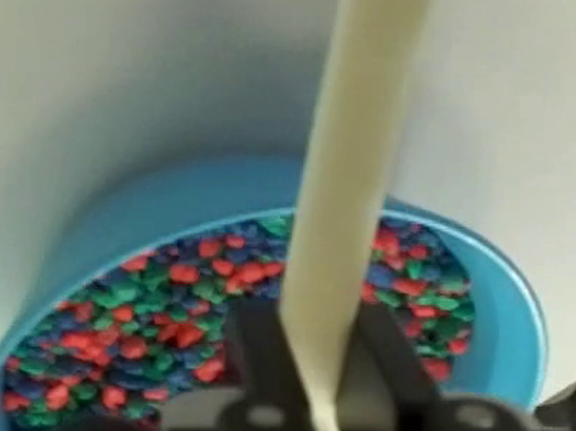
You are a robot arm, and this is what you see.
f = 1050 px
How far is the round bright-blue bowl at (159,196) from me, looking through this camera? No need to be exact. 29 cm
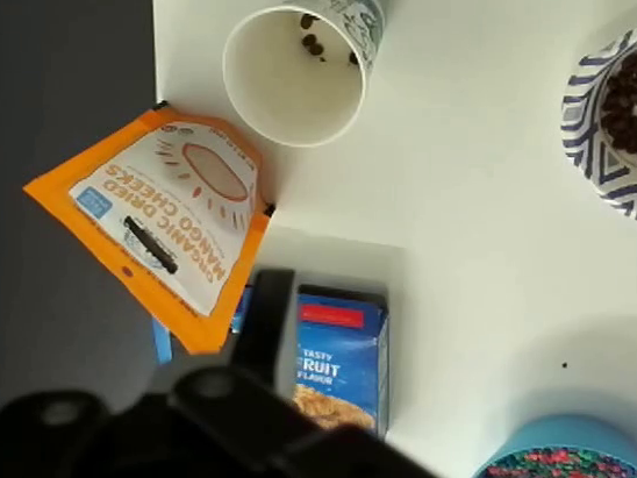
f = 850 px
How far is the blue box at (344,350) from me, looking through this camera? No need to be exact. 69 cm
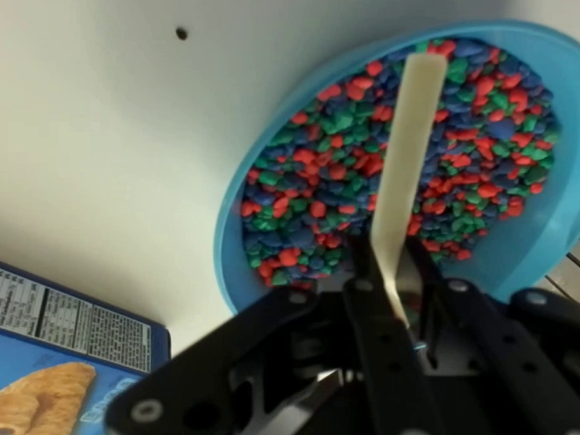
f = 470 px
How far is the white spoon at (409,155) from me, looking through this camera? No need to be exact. 14 cm
